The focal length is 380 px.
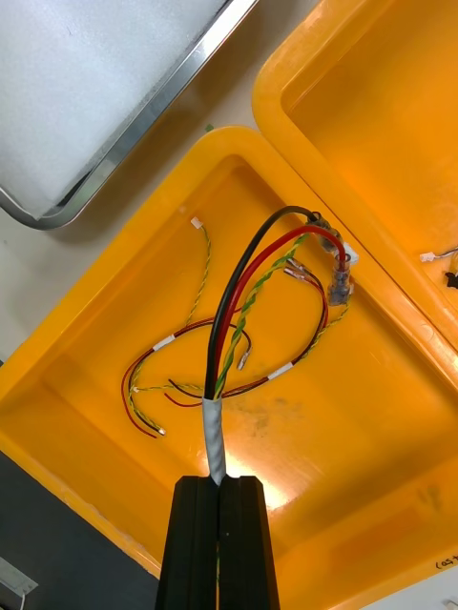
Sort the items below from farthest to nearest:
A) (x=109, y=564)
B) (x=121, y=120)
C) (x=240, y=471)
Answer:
(x=109, y=564)
(x=240, y=471)
(x=121, y=120)

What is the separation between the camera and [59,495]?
0.307m

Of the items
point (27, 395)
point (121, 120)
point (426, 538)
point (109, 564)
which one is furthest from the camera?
point (109, 564)

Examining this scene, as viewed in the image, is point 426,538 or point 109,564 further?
point 109,564

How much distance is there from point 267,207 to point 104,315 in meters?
0.160

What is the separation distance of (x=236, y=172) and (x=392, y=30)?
12.6cm

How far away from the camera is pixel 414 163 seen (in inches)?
9.84

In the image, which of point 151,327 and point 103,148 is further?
point 151,327

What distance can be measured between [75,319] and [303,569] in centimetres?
31.2

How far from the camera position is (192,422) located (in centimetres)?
34.3

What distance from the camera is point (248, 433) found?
0.338m

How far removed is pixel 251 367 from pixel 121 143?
0.195 m

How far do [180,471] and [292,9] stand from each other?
0.380 m

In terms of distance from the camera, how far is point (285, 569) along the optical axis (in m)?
0.365

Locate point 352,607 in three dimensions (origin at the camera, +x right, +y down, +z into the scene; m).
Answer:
(0.105, 0.243, 0.298)

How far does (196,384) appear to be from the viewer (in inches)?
12.90

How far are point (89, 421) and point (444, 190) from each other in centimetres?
35.2

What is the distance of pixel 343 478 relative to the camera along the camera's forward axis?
0.342 meters

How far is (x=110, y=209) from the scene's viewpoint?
0.953 ft

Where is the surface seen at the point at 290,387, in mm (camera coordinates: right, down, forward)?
(59, 70, 318)

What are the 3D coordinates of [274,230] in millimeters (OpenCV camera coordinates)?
(39, -54, 274)

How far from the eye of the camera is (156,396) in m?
0.338

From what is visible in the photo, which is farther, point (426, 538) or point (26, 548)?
point (26, 548)
